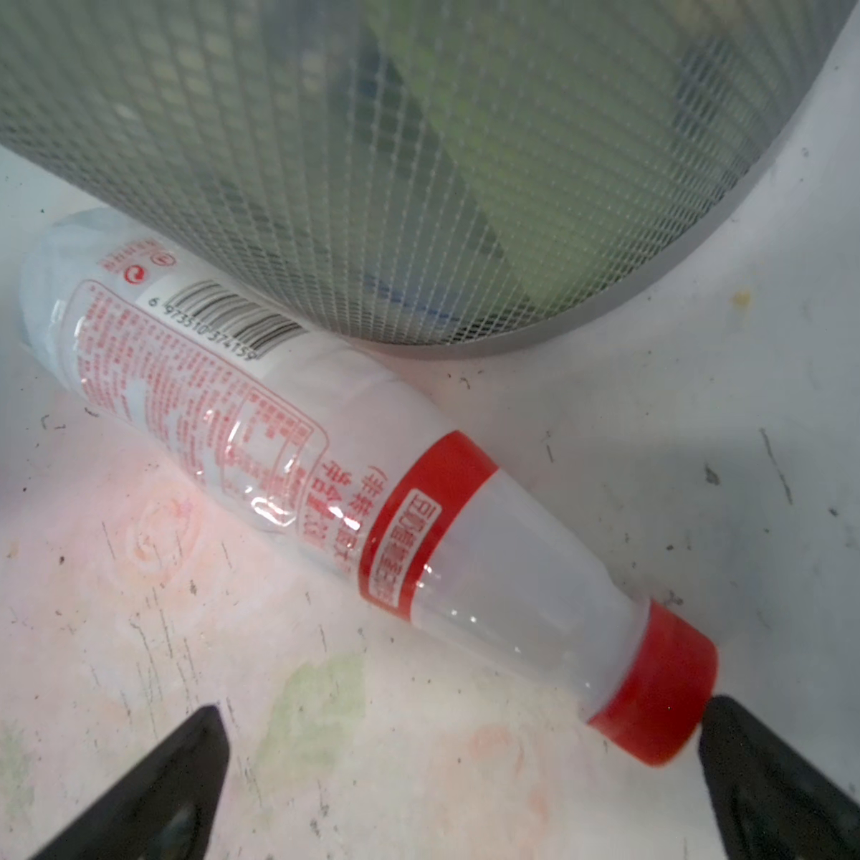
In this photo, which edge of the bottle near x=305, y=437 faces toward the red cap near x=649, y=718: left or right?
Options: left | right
right

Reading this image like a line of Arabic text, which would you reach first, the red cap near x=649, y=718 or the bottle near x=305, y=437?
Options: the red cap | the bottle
the red cap

